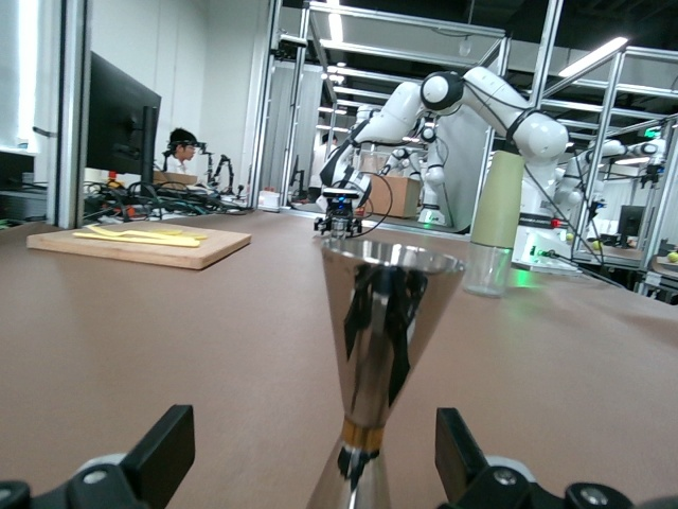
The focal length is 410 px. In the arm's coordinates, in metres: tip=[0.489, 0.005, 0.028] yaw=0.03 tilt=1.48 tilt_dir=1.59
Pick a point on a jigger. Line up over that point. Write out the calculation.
Jigger: at (389, 291)
Going straight down, the gripper lands at: (305, 508)
Gap right in the picture: about 0.016 m
Gap up in the picture: about -0.039 m (measured parallel to the ground, though from here the point appears above the landing spot)
Picture right, in the arm's axes = (cos(yaw), sin(yaw)) = (cos(0.03), sin(0.03)) = (1.000, 0.030)
Picture up, in the arm's axes = (-sin(yaw), cos(yaw)) = (-0.030, 1.000)
Move = gap right * picture right + gap up * picture up = 0.016 * (1.000, 0.030) + (-0.039) * (-0.030, 1.000) = (0.017, -0.039) m
Target = tip + move = (0.489, 0.005) + (0.017, -0.039) = (0.506, -0.034) m
Length of the move = sqrt(0.017^2 + (-0.039)^2) = 0.043 m
Lined up already (within 0.02 m)? 0.043 >= 0.02, so no
